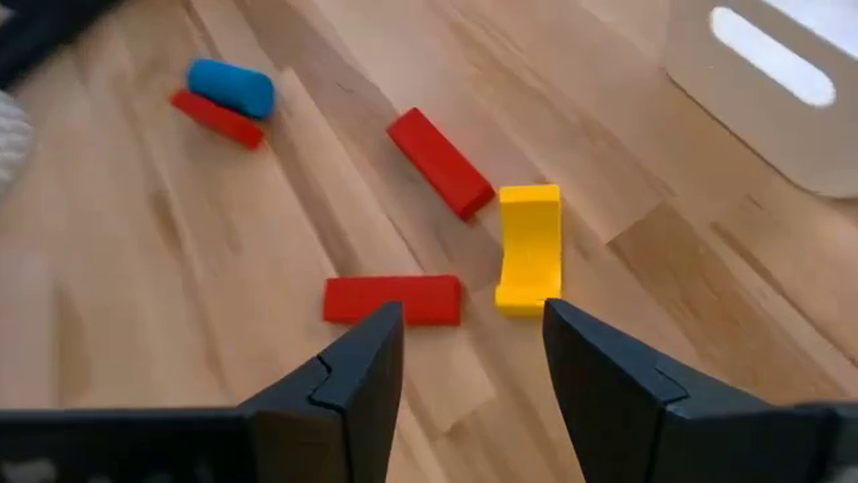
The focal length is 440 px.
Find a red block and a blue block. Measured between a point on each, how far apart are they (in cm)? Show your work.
Red block: pixel (457, 180), depth: about 24.5 cm
Blue block: pixel (233, 86), depth: about 30.3 cm
Difference across the image: about 17.2 cm
Depth difference = 30.3 - 24.5 = 5.8 cm
Distance = sqrt(difference across the image^2 + depth difference^2) = sqrt(17.2^2 + 5.8^2) = 18.2 cm
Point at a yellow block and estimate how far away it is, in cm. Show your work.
Pixel: (531, 277)
Edge pixels: (504, 250), (561, 250)
Span in the image = 561 - 504 = 57 px
Real span: about 2.8 cm
Depth = focal length * real span / span in the image = 440 * 2.8 / 57 = 21.6 cm
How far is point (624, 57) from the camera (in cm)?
25.7
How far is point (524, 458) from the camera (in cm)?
20.2
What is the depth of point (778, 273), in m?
0.199
